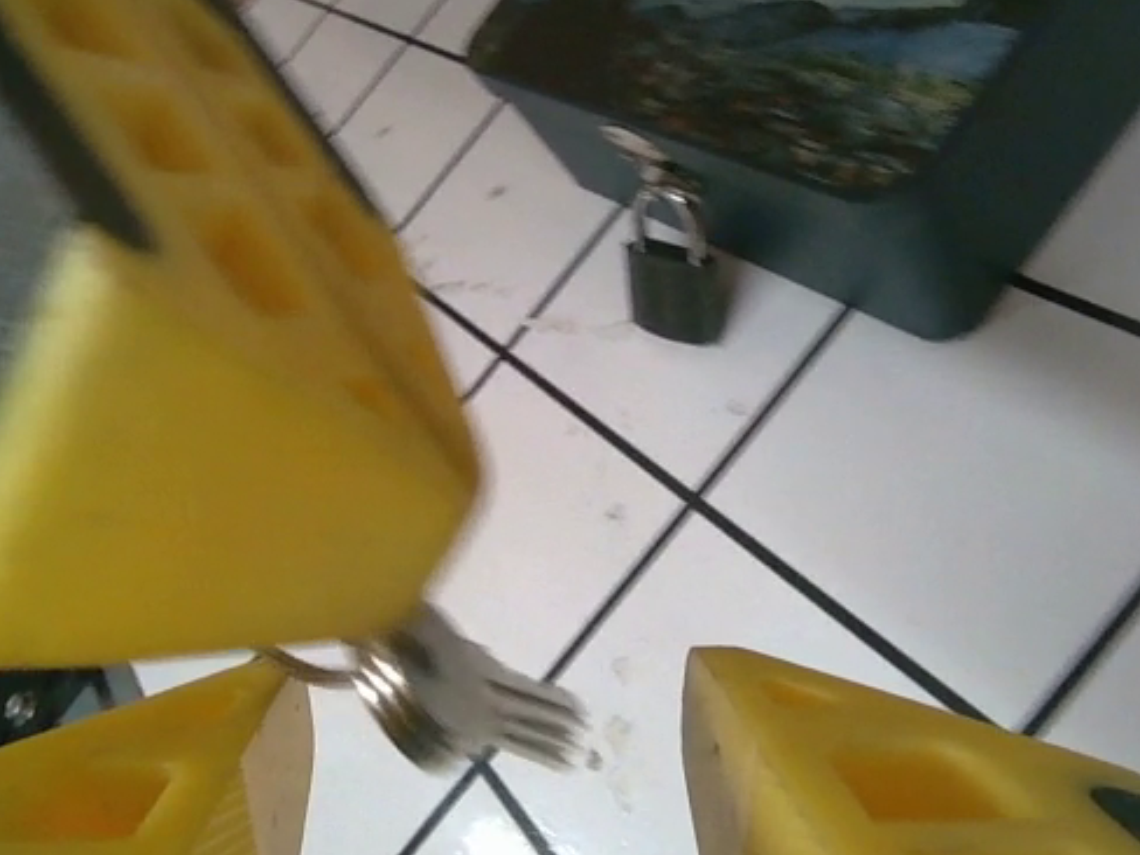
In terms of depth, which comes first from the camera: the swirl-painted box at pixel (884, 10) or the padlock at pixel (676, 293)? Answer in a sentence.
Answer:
The closer one is the swirl-painted box.
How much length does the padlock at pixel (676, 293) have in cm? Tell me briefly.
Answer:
Looks like 5.0cm.
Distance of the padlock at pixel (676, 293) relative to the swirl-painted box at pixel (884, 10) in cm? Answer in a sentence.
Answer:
It comes to 9.7cm.
